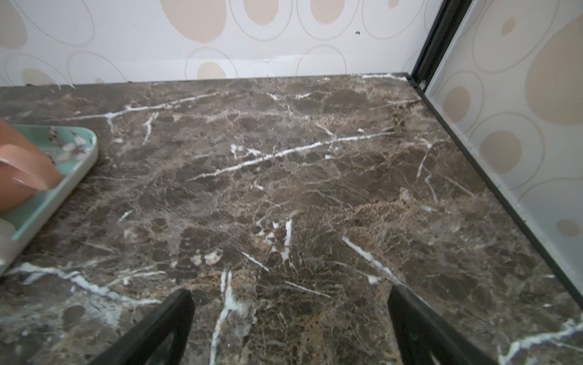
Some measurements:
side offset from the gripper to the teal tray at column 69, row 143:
left by 294 mm
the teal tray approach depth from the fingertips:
205 mm
